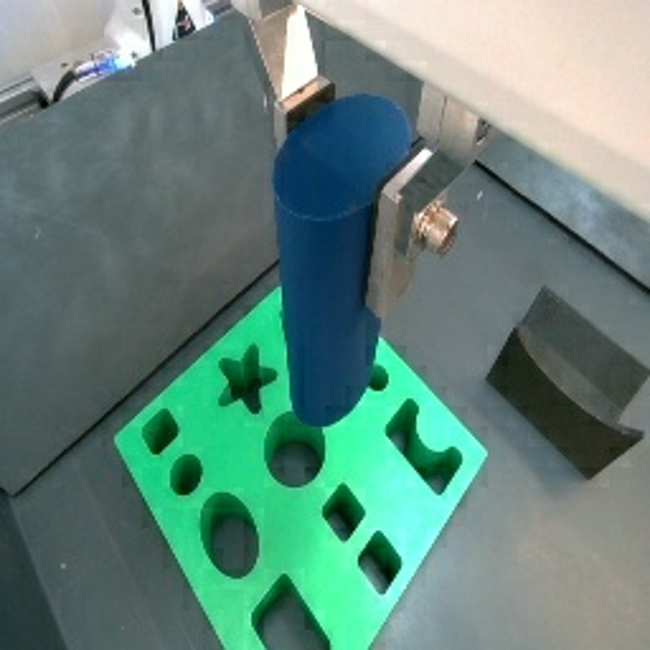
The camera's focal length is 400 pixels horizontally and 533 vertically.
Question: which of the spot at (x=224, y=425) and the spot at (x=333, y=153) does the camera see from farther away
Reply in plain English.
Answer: I think the spot at (x=224, y=425).

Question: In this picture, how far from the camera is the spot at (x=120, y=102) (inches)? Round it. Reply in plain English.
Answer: Roughly 15 in.

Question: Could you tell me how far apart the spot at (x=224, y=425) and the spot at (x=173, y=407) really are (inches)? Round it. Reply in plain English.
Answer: It's about 2 in.

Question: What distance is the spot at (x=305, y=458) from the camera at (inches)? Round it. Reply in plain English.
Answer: 15 in, roughly.

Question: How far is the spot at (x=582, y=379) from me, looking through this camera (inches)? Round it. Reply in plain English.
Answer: 17 in from the camera.

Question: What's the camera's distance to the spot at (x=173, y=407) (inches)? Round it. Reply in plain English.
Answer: Roughly 14 in from the viewpoint.

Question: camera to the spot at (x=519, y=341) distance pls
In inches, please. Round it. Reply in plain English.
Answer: The depth is 15 in.

